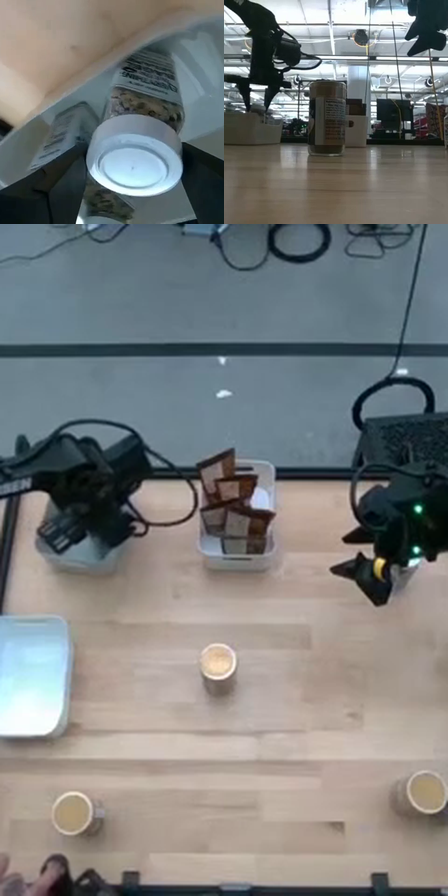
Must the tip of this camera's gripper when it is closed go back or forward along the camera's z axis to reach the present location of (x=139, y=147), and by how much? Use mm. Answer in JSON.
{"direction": "back", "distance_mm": 29}

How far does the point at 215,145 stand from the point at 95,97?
0.415ft

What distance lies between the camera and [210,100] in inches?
7.33

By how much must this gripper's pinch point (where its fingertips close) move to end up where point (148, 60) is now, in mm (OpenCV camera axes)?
(12, -55, 27)

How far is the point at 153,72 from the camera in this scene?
0.408 feet

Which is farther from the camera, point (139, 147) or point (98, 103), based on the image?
point (98, 103)

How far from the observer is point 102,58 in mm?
176

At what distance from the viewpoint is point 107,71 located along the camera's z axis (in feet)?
0.59

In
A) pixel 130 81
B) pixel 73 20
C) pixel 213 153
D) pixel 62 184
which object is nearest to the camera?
pixel 62 184

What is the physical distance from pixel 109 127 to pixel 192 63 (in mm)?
118

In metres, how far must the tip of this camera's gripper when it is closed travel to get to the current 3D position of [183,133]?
0.12

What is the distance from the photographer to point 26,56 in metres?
0.18

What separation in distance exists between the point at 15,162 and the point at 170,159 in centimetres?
14.0

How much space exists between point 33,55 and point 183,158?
0.15 metres

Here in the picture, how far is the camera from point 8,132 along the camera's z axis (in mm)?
229

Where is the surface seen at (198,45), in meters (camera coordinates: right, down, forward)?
(0.069, -0.054, 0.160)

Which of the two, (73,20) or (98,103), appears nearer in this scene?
(73,20)

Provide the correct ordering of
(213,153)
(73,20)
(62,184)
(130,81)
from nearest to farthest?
1. (62,184)
2. (130,81)
3. (73,20)
4. (213,153)

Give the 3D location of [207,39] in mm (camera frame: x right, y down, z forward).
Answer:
(75, -58, 157)

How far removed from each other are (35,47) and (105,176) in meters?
0.14

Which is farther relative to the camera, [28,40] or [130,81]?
[28,40]

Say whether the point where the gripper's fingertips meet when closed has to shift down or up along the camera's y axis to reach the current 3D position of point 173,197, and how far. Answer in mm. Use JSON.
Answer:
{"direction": "down", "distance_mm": 56}

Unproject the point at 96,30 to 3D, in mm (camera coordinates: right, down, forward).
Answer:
(-13, -66, 164)

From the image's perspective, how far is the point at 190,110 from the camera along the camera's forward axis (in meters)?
0.20

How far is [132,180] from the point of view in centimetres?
8.8

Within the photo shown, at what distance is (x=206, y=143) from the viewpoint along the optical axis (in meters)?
0.20

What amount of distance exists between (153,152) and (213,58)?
12.3 cm
